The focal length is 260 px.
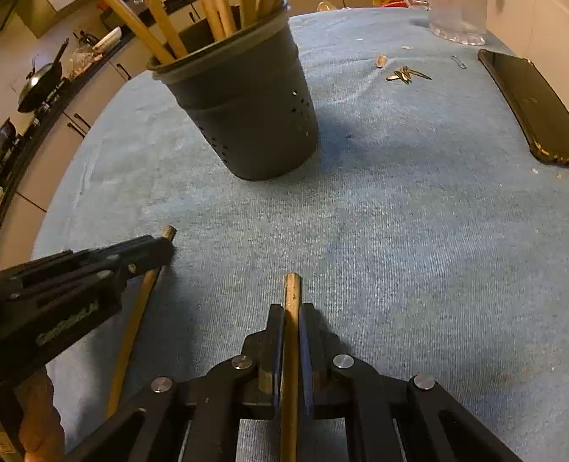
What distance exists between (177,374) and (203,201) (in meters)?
0.118

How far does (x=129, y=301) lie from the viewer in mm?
164

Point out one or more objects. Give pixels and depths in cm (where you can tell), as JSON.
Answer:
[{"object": "dark holder", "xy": [251, 114], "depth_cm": 12.5}, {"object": "phone", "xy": [539, 110]}, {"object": "towel-covered desk", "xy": [412, 241], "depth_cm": 12.6}]

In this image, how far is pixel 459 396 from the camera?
0.274 feet

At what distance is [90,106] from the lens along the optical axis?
2.757 feet

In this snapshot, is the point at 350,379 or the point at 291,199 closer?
the point at 350,379

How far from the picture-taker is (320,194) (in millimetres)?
155

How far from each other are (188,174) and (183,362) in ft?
0.466

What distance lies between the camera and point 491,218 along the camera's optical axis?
0.115m

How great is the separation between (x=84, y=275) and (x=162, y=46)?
0.430 feet

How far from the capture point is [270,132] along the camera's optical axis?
13.8 cm

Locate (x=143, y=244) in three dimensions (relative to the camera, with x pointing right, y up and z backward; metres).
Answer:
(-0.088, -0.008, -0.147)

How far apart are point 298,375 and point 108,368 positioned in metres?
0.150

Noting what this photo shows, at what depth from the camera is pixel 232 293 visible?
0.143 meters

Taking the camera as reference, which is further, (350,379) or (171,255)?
(171,255)

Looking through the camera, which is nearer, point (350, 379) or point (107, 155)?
point (350, 379)

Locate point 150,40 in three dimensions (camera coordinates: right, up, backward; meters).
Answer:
(-0.074, 0.107, -0.102)

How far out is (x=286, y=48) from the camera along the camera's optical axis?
4.17 inches
